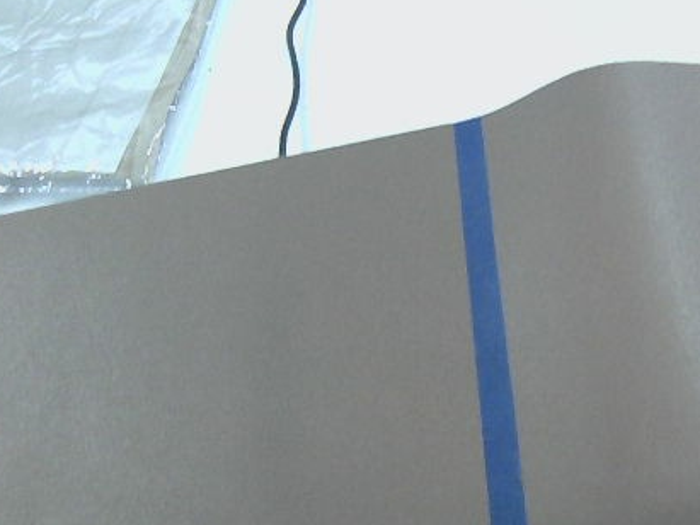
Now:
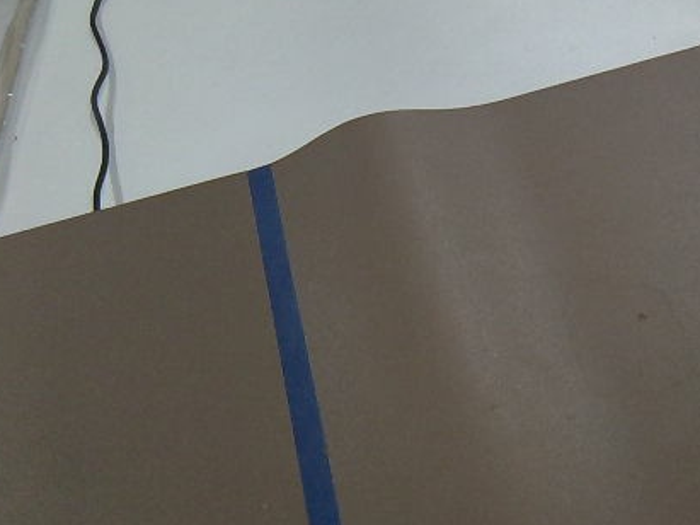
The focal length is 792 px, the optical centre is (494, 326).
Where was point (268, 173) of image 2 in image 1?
[477, 127]
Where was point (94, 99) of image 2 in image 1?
[290, 33]
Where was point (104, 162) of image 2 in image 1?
[294, 102]
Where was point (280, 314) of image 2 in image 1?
[478, 299]
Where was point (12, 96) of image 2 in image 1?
[210, 24]
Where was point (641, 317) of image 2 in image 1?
out of view
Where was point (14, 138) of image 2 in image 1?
[208, 69]
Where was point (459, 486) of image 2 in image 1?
out of view
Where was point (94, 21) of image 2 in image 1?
out of view
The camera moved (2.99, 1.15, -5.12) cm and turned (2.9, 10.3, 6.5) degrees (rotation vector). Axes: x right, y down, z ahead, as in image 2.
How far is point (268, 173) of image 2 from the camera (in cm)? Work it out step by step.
Same point in image 1: (477, 127)
Lens distortion: small
With the camera's turn undone = (477, 127) rotated by (-2.9, -10.3, -6.5) degrees = (313, 177)
Shift in x = 313 - 268 = 45 px
Pixels from centre = 313 - 494 = -181 px
Depth = (focal length * move right - pixels from centre * move ahead) / shift = (792 * 2.99 - (-181) * (-5.12)) / 45 = (2368.08 - 926.72) / 45 = 1441.36 / 45 = 32.0 cm
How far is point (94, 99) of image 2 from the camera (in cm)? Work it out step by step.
Same point in image 1: (290, 33)
Lens distortion: small
With the camera's turn undone = (290, 33) rotated by (-2.9, -10.3, -6.5) degrees = (102, 94)
Shift in x = 102 - 94 = 8 px, too small to triangulate
Depth by eye: about 50.1 cm
